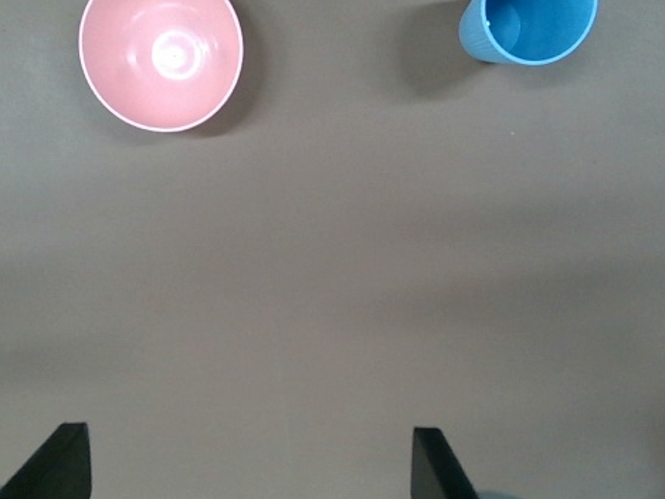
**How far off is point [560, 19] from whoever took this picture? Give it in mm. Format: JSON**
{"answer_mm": 438}

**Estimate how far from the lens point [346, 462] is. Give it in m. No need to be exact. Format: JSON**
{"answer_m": 0.59}

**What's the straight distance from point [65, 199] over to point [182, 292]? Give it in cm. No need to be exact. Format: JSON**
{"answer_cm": 14}

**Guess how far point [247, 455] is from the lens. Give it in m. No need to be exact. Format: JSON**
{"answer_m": 0.58}

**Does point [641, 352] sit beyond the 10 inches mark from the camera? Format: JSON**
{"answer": true}

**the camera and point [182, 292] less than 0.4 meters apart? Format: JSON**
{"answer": false}

